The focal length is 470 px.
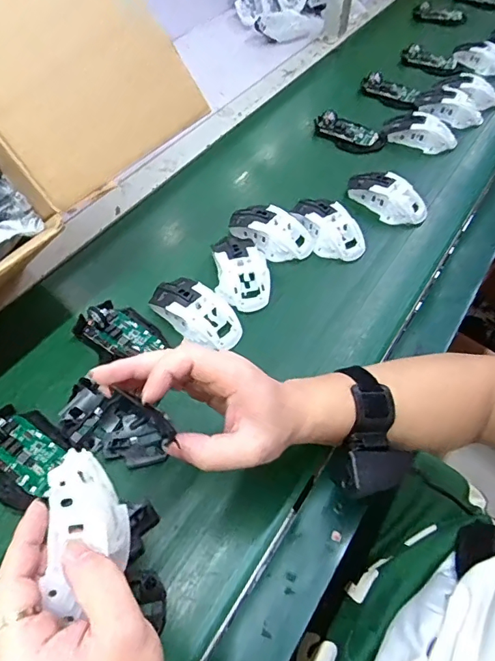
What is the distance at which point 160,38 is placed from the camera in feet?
1.40

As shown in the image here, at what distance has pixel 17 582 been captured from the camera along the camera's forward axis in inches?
9.83

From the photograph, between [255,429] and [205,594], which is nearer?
[255,429]

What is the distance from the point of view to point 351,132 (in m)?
0.74

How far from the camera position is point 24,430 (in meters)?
0.45

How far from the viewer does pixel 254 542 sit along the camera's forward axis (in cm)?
40.4

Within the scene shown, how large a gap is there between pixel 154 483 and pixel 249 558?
10.6cm

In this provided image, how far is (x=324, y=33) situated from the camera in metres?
0.94

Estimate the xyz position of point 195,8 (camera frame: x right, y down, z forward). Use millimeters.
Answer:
(-136, -845, 1232)

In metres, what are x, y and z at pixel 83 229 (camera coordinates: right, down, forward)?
(-0.216, -0.132, 0.618)

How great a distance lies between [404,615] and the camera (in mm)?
430

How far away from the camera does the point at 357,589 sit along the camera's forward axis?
1.608 feet

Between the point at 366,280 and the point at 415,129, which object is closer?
the point at 366,280

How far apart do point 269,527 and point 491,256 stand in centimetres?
43.8

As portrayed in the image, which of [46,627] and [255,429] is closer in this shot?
[46,627]

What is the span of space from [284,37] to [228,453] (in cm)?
92.5

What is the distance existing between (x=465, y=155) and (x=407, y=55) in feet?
0.97

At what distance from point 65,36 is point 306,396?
1.242 ft

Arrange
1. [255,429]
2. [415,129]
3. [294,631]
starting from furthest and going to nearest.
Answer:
[415,129] → [294,631] → [255,429]

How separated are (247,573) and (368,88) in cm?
78.9

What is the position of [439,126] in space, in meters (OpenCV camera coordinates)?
(0.294, -0.311, 0.718)

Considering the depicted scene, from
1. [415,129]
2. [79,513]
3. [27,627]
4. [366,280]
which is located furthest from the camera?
[415,129]

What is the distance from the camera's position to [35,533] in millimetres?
273
